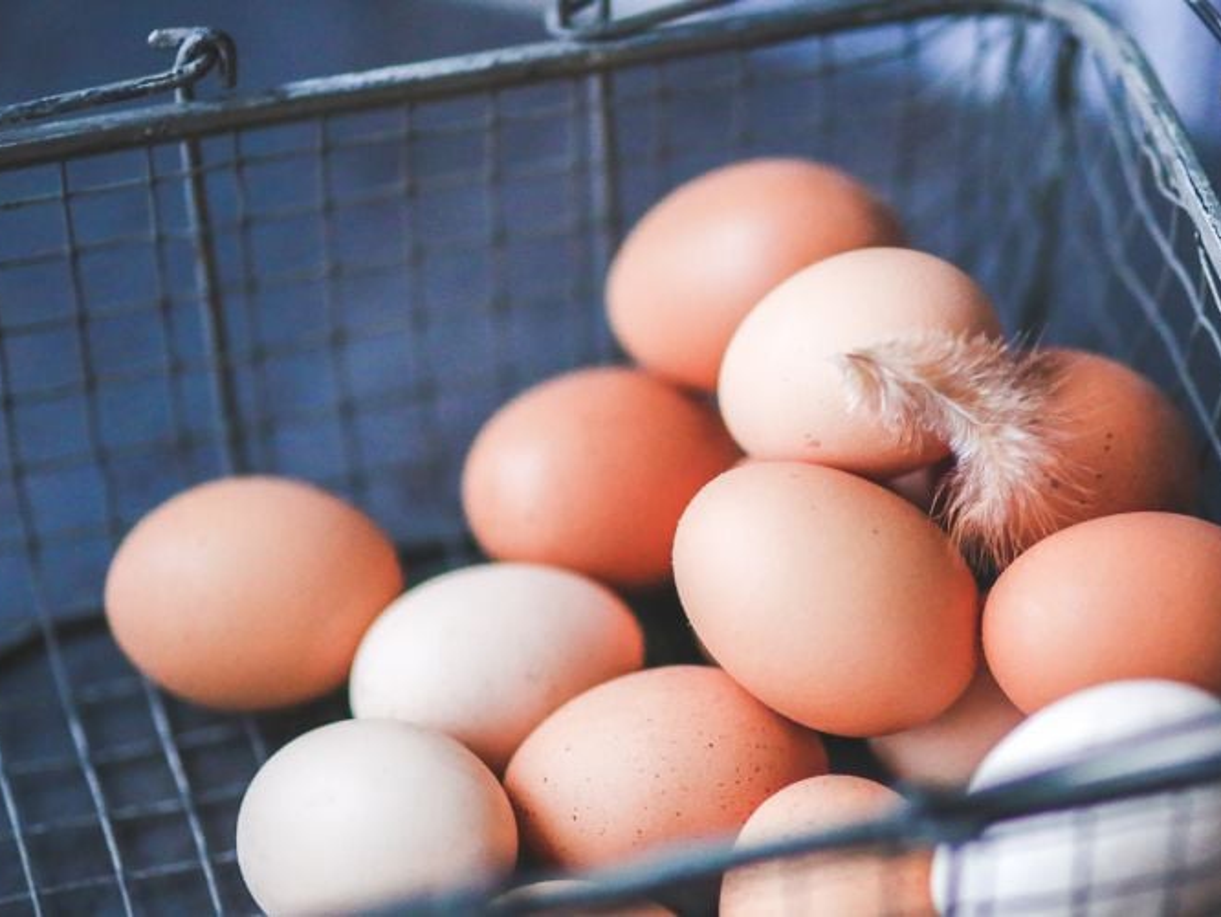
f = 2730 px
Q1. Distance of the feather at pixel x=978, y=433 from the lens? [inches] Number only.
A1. 19.2

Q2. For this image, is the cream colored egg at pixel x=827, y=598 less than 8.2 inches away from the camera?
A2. No

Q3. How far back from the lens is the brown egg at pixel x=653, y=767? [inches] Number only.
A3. 19.0

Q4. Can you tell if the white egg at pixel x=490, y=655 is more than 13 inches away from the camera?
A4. Yes

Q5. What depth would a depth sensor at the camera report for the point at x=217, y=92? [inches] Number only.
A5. 20.1

